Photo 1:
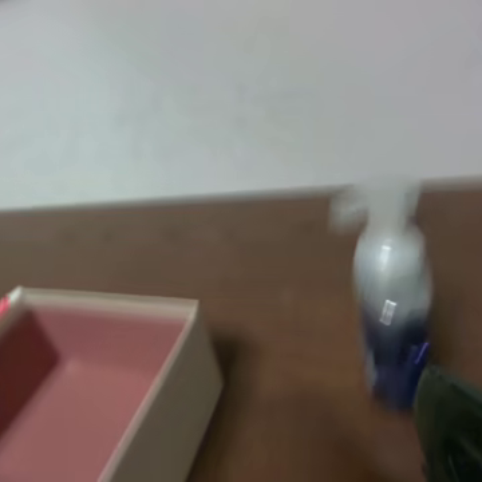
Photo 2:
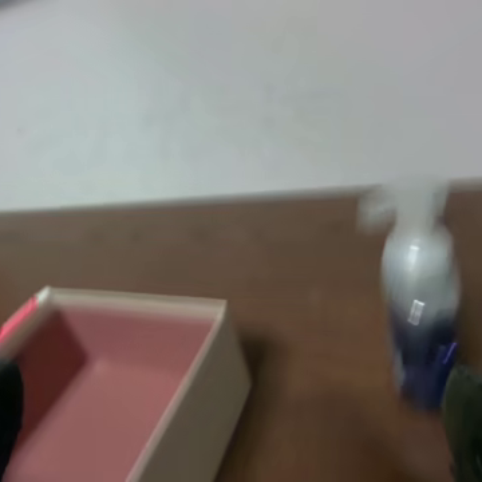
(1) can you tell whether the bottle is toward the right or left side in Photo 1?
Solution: Right
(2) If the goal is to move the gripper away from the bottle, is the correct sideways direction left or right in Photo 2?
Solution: Left
